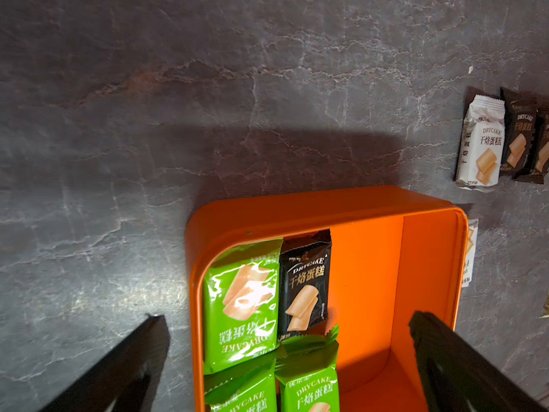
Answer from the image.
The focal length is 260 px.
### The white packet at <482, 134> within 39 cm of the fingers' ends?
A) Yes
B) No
A) Yes

